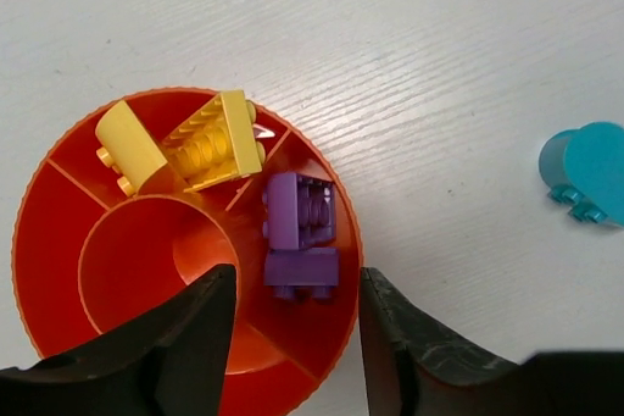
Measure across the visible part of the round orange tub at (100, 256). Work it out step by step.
Physical size ≈ 14.7 cm
Edge pixels: (33, 177), (353, 325)
Size in pixels = sqrt((353 - 33)^2 + (325 - 177)^2) = 353 px
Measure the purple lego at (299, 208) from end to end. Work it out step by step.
Physical size ≈ 3.1 cm
Edge pixels: (299, 175), (299, 249)
Size in pixels = 249 - 175 = 74 px
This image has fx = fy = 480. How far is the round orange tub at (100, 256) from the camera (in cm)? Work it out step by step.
Distance = focal length * physical size / size in pixels = 480 * 14.7 / 353 = 20.0 cm
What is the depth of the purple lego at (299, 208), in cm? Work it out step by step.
Distance = focal length * physical size / size in pixels = 480 * 3.1 / 74 = 20.1 cm
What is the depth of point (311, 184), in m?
0.21
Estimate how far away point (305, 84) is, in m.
0.28
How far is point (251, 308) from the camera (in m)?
0.19
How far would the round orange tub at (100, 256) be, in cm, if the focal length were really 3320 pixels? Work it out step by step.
Distance = focal length * physical size / size in pixels = 3320 * 14.7 / 353 = 138.3 cm
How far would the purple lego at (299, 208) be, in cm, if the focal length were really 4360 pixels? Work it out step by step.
Distance = focal length * physical size / size in pixels = 4360 * 3.1 / 74 = 182.6 cm
